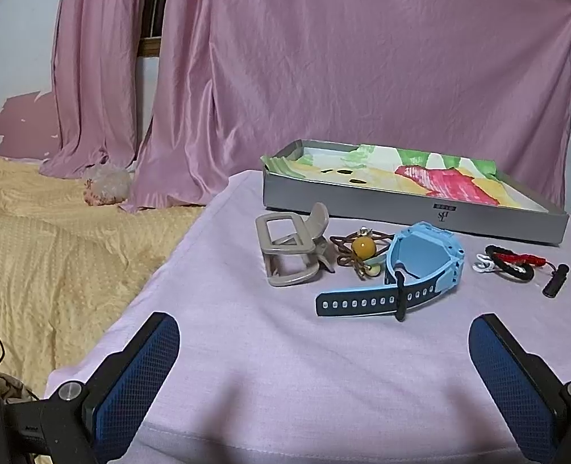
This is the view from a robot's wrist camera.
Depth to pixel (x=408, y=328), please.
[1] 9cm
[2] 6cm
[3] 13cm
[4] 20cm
4
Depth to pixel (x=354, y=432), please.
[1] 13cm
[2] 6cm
1
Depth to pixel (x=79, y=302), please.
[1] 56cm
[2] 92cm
1
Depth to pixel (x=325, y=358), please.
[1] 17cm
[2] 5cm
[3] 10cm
1
